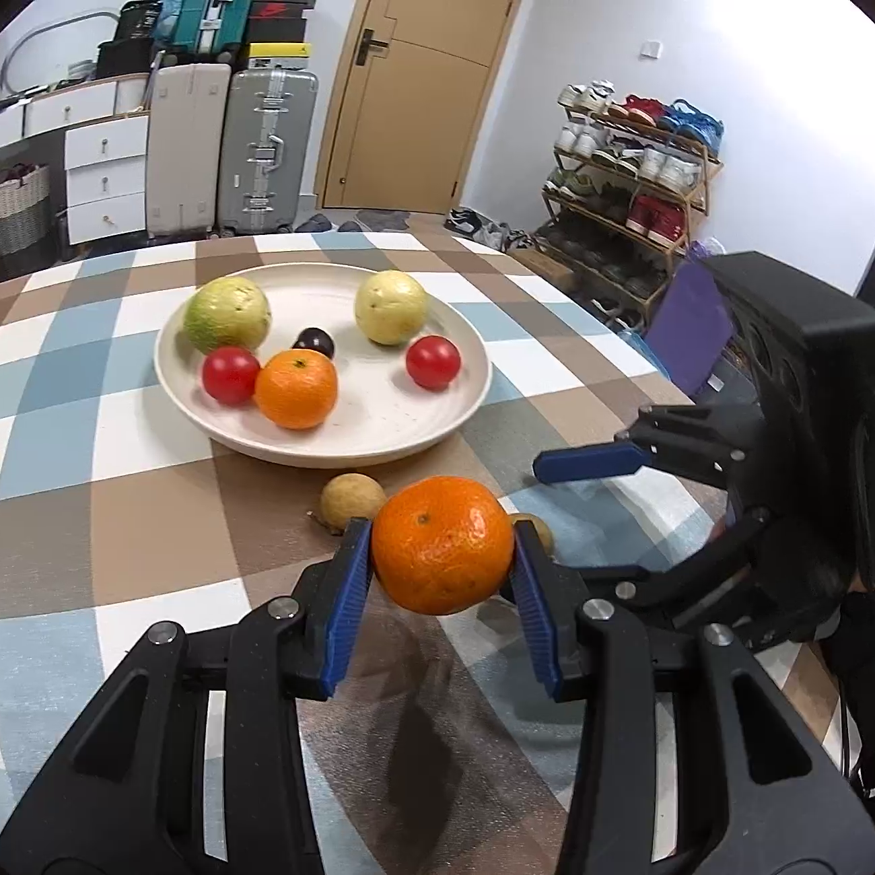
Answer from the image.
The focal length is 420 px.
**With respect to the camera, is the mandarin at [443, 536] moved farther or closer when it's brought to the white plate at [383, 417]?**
Farther

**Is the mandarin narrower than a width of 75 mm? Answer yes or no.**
Yes

